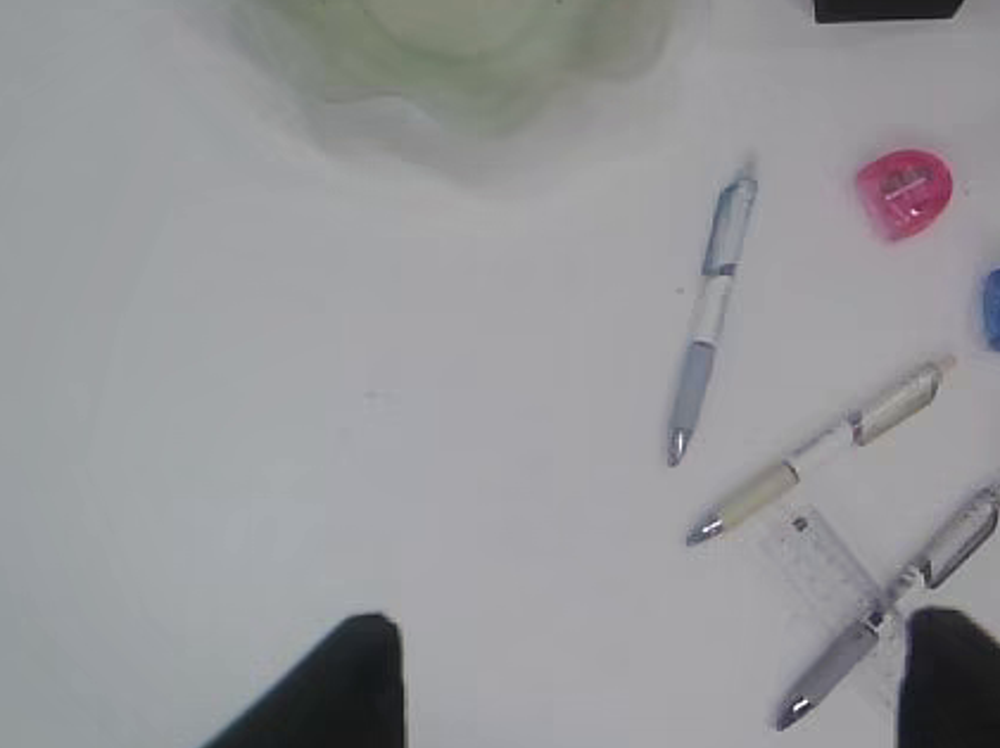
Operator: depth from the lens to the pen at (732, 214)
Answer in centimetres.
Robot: 52.3 centimetres
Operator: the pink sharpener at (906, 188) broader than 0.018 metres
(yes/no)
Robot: yes
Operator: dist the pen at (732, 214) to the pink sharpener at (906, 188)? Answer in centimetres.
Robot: 8.0 centimetres
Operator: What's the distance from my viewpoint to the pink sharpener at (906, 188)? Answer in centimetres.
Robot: 53.0 centimetres
